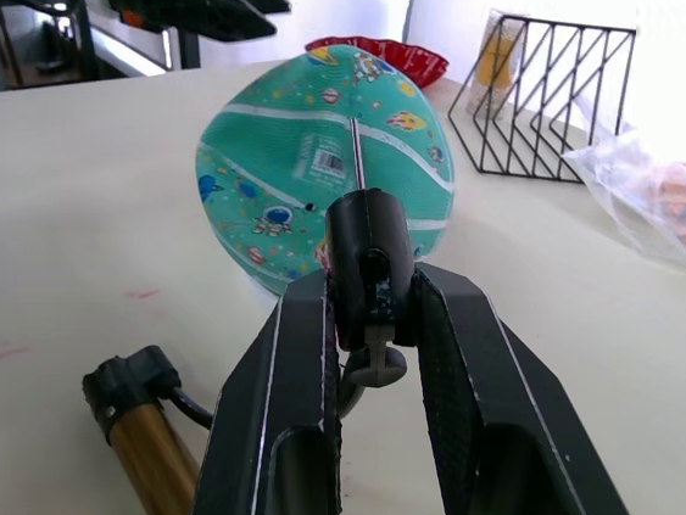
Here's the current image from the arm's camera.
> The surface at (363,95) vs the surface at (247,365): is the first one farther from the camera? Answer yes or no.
Yes.
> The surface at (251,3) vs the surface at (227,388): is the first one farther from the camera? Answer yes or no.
Yes.
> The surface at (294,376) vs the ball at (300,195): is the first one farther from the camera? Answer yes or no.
No.
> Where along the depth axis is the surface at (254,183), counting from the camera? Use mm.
306
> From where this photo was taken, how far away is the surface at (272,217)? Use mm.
296
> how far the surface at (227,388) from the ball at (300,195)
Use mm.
240
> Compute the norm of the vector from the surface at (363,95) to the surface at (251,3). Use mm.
106
